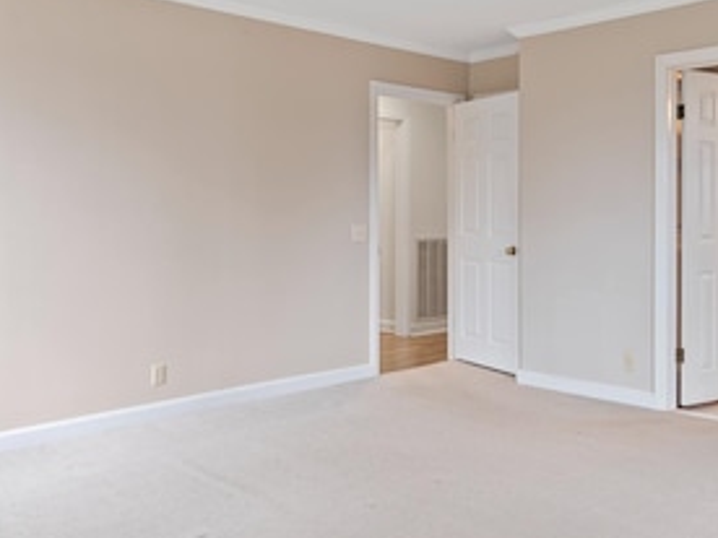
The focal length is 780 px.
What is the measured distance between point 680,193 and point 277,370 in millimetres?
2846

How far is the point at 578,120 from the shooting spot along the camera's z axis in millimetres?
5056

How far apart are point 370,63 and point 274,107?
913mm

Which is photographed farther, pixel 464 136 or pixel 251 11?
pixel 464 136

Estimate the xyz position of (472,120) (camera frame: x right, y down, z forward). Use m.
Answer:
(0.92, -1.19, 6.14)

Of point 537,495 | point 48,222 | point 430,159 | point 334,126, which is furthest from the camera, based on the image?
point 430,159

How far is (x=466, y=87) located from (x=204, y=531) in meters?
4.33

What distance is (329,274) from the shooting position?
5580 mm

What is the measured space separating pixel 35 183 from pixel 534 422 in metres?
3.02

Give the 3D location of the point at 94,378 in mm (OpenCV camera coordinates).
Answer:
(-1415, 593, 4613)

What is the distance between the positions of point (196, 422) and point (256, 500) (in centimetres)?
136

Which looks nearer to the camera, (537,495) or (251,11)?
(537,495)

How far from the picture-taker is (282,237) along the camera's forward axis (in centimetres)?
534

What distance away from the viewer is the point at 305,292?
5474mm

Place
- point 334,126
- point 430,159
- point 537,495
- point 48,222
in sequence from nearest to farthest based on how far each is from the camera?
point 537,495 → point 48,222 → point 334,126 → point 430,159

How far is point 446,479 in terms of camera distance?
11.9ft

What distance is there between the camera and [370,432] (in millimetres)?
4422

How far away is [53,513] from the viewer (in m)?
3.45

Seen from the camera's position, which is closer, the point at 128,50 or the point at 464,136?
the point at 128,50

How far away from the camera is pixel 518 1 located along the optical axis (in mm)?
4663

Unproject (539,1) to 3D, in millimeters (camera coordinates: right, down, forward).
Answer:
(1122, -1652, 4651)

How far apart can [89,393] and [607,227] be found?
3222mm

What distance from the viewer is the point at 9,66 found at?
4.25 meters
